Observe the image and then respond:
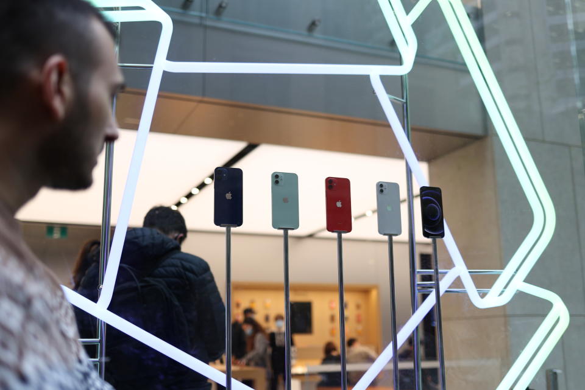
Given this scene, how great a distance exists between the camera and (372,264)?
7.45ft

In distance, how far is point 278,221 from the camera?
184cm

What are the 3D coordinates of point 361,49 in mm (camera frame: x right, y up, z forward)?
(257, 546, 2363)

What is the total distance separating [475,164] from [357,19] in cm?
72

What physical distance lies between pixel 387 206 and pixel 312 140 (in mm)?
346

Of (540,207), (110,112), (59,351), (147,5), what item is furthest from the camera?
(540,207)

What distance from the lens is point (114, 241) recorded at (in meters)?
1.84

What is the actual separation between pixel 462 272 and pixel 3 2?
2.09 metres

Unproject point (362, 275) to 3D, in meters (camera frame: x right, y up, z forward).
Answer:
(0.25, -0.29, 2.28)

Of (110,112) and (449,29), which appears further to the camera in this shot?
(449,29)

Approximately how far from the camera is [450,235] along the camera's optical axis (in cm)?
233

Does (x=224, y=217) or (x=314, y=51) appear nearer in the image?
(x=224, y=217)

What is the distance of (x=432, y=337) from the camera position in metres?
2.22

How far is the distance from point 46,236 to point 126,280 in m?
0.26

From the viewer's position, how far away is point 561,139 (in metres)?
2.63

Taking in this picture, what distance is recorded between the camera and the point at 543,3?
2.76 m

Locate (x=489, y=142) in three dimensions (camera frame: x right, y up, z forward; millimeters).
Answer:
(775, 209, 2486)

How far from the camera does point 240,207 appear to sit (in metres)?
1.70

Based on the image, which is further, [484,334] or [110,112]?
[484,334]

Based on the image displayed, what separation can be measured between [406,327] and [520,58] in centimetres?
126

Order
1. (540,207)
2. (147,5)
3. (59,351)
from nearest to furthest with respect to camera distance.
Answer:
(59,351) → (147,5) → (540,207)

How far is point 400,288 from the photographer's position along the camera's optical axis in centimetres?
217

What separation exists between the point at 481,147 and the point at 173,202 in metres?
1.26
